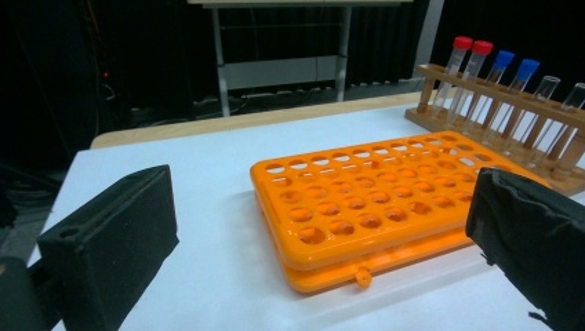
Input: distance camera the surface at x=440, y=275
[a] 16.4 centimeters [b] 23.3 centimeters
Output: [b] 23.3 centimeters
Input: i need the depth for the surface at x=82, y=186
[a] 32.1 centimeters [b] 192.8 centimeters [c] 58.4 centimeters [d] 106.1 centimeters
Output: [a] 32.1 centimeters
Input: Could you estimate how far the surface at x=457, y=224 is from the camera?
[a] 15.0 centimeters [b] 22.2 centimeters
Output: [b] 22.2 centimeters
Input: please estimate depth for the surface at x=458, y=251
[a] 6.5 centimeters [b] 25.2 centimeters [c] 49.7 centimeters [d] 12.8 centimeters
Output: [b] 25.2 centimeters
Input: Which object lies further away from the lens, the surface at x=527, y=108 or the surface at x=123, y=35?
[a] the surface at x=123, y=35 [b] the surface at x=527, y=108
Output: [a] the surface at x=123, y=35
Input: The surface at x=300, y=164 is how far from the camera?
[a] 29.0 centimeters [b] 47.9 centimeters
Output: [a] 29.0 centimeters
